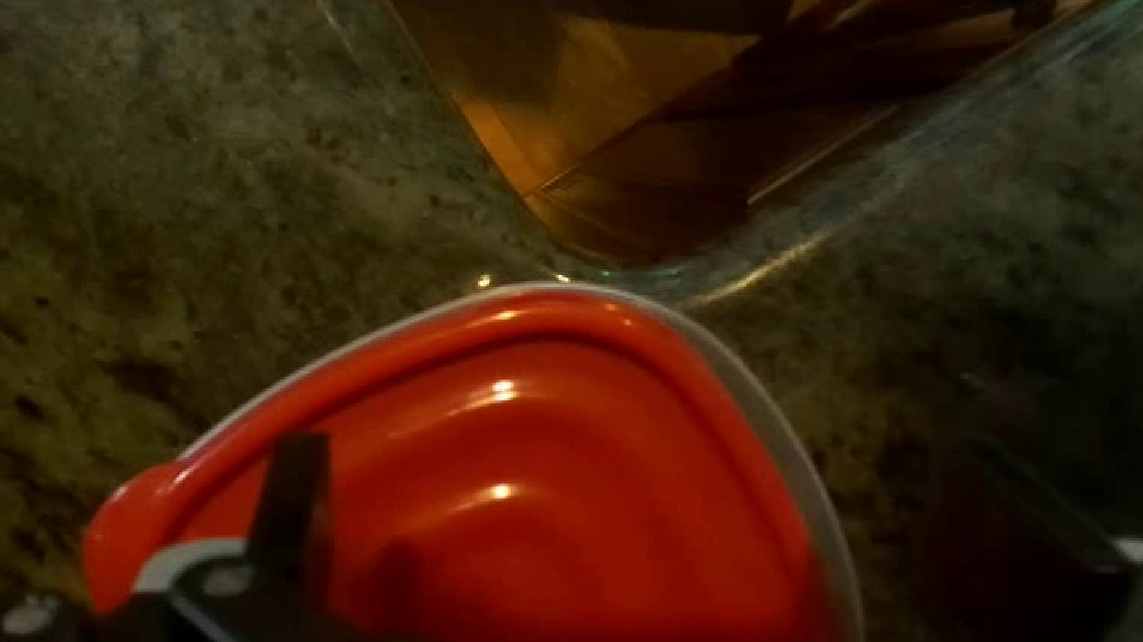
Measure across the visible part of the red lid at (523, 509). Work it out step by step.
Physical size: about 16.1 cm
Edge pixels: (84, 547), (785, 487)
Size in pixels = sqrt((785 - 84)^2 + (547 - 487)^2) = 704 px
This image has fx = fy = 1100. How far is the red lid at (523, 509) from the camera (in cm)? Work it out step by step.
Distance = focal length * physical size / size in pixels = 1100 * 16.1 / 704 = 25.2 cm
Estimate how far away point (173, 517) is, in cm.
25.5
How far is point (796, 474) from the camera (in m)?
0.255
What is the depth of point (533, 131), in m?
1.209
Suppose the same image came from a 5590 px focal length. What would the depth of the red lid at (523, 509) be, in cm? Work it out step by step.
Distance = focal length * physical size / size in pixels = 5590 * 16.1 / 704 = 127.8 cm
